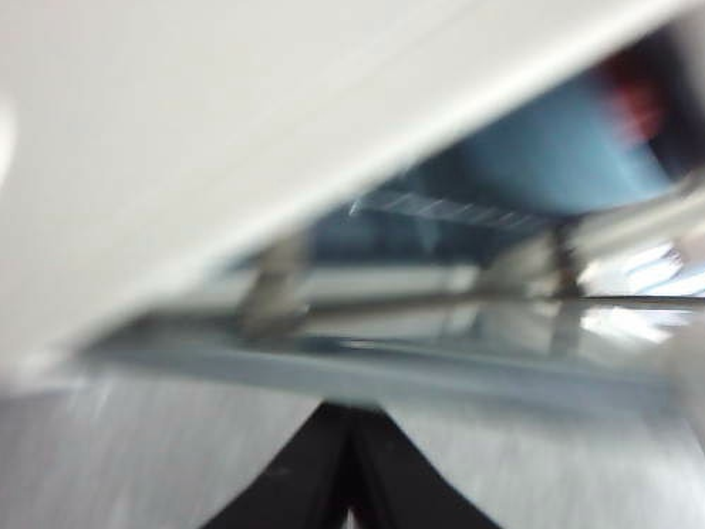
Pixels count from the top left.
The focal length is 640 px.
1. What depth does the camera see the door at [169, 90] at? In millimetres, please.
Estimated at 127 millimetres.
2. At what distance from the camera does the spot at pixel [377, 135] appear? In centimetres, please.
Maybe 10.7 centimetres.
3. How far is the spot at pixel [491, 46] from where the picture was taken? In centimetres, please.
Estimated at 9.8 centimetres.
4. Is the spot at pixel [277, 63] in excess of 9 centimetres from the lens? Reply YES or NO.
YES
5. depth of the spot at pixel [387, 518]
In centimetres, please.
Around 7.7 centimetres.
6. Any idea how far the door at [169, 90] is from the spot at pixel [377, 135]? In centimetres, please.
Approximately 4.7 centimetres.
